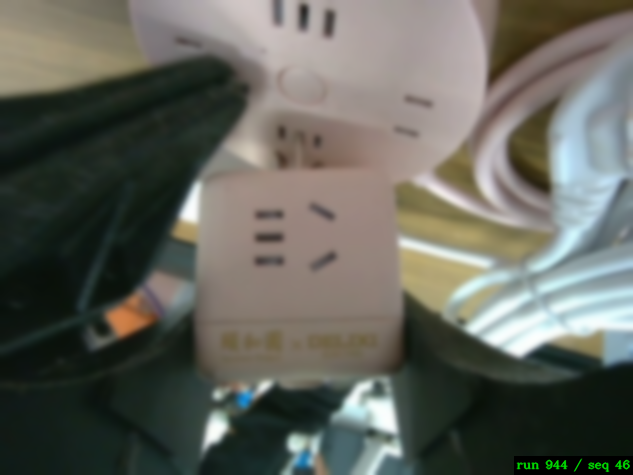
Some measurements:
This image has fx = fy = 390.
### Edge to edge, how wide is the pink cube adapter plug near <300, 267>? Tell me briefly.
The pink cube adapter plug near <300, 267> has a width of 5.8 cm.

